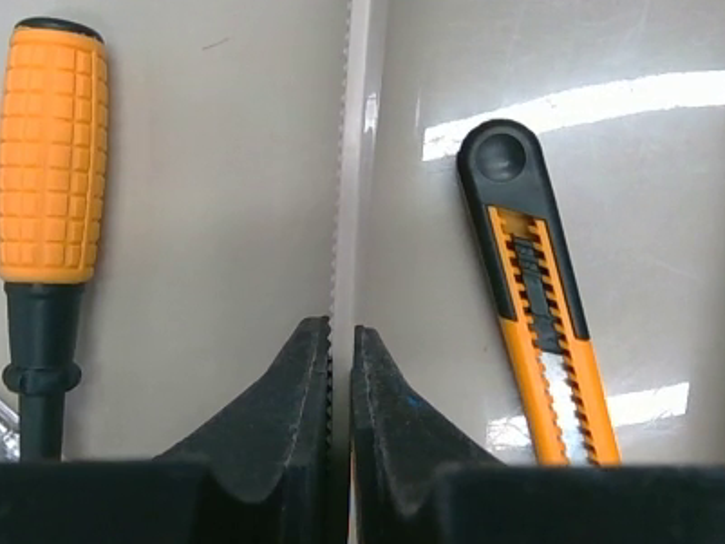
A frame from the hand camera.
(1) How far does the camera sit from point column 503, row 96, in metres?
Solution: 0.188 m
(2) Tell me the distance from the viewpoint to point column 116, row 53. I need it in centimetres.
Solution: 17.2 cm
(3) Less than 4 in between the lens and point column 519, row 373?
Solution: no
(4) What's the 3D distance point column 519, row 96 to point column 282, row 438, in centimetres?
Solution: 13.3 cm
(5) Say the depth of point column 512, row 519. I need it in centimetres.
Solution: 3.3 cm
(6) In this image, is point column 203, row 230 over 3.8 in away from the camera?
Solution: yes
